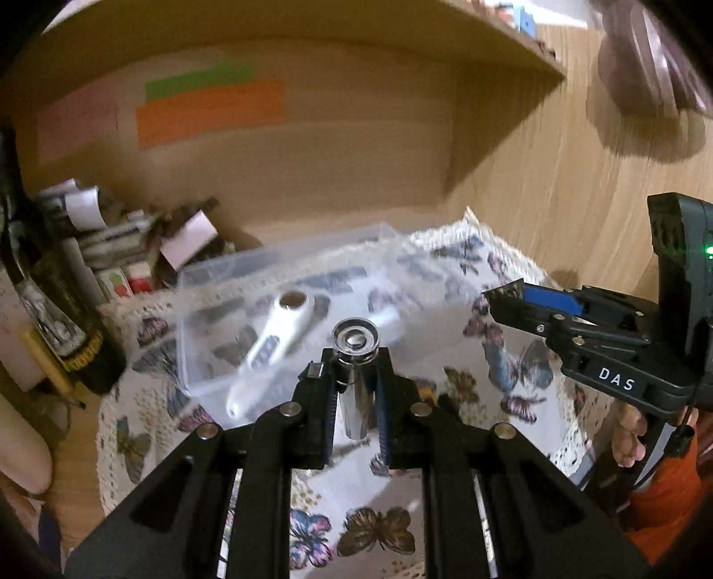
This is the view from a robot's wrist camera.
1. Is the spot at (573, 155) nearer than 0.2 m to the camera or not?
Nope.
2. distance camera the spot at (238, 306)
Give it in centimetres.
31.2 cm.
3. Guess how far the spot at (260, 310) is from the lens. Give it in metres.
0.310 m.
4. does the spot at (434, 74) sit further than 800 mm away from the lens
Nope.
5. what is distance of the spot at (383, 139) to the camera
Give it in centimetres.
39.7 cm.
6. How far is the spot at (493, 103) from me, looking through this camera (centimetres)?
33.9 cm.
